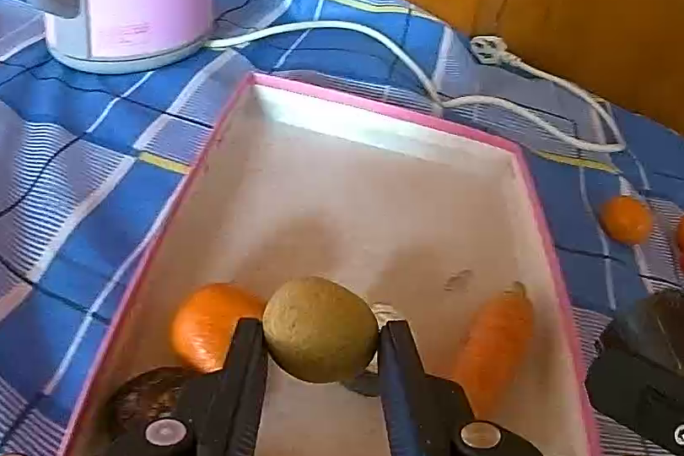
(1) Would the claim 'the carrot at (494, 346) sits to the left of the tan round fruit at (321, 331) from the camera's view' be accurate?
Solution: no
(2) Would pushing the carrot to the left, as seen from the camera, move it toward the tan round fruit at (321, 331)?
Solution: yes
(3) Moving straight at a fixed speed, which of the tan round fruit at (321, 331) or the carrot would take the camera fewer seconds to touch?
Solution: the tan round fruit
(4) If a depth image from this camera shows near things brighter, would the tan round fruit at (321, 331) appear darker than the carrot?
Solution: no
